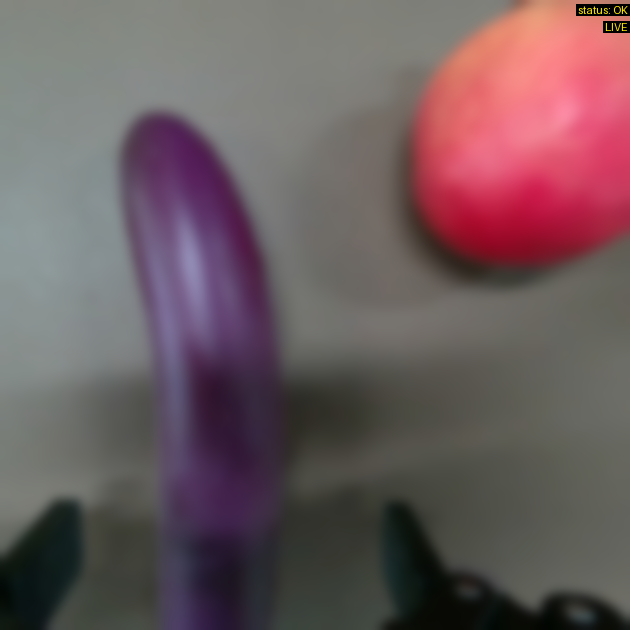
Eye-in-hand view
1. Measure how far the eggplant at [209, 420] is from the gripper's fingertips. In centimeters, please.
About 3.9 centimetres.
